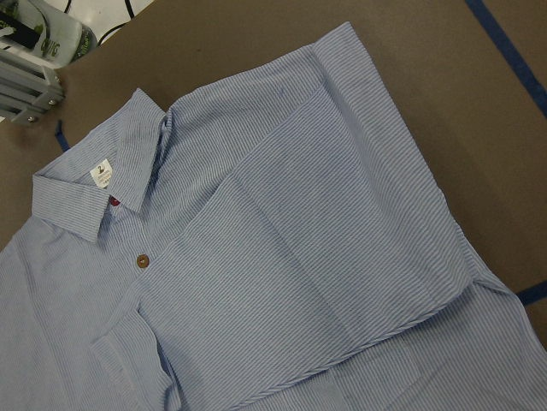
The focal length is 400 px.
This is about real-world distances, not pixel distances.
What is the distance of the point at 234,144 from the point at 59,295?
25.1 centimetres

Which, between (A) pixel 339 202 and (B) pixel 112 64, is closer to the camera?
(A) pixel 339 202

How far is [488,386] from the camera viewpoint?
0.910ft

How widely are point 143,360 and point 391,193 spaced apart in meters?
0.269

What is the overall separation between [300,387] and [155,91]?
1.010 ft

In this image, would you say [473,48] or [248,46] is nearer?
[473,48]

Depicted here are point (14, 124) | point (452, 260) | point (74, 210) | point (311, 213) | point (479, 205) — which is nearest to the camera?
point (452, 260)

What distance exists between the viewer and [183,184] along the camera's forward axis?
37.8 centimetres

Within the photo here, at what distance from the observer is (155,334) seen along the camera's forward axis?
0.369 m

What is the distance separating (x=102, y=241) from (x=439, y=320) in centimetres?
32.1

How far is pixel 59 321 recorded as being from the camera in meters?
0.415

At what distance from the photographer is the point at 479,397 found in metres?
0.279

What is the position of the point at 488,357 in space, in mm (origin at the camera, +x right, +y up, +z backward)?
(151, -108, -278)

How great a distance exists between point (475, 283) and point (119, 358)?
0.320 meters

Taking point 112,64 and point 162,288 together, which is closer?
point 162,288

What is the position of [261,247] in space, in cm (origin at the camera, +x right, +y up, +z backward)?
(-1.1, -3.6, -33.6)

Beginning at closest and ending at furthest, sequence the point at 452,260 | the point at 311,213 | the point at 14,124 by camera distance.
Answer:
1. the point at 452,260
2. the point at 311,213
3. the point at 14,124

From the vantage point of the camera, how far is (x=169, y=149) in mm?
386

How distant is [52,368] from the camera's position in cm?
41.2

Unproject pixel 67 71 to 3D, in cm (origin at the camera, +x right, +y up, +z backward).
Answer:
(-22.8, 14.6, -43.5)

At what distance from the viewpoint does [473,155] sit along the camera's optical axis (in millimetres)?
294

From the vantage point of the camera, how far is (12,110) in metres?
0.419

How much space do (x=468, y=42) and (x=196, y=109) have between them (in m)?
0.235
